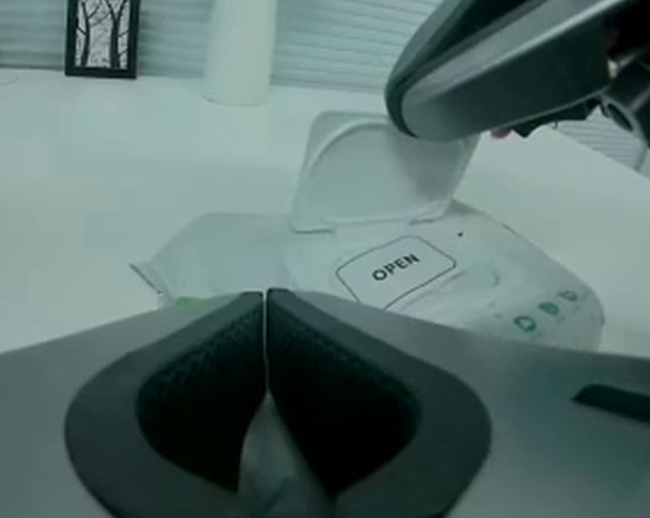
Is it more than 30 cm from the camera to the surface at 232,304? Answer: no
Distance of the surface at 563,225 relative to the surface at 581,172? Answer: approx. 24.1 cm
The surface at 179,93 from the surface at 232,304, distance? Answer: approx. 41.9 cm
